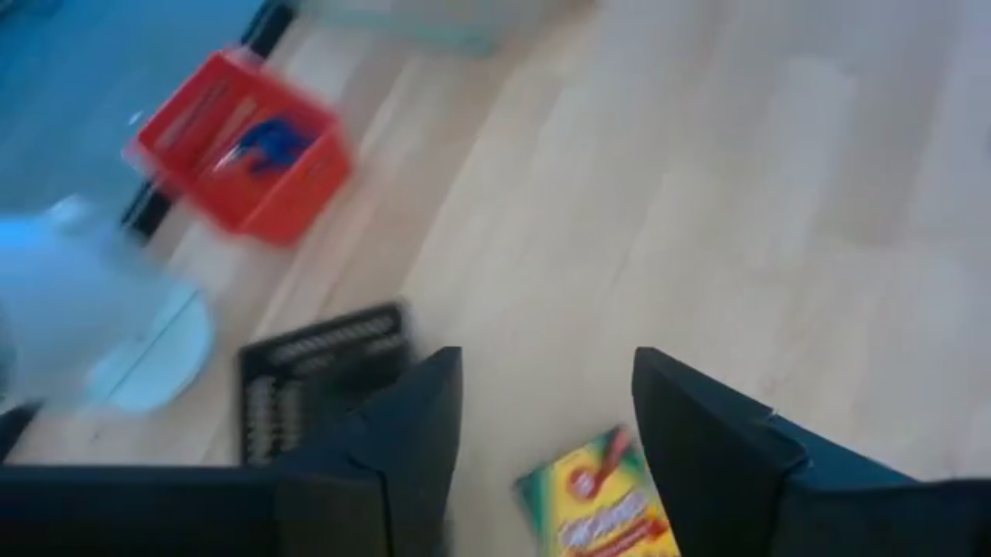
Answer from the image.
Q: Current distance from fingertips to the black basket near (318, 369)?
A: 263 millimeters
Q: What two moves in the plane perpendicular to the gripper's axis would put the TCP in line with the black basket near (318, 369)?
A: 132 millimeters left, then 112 millimeters down
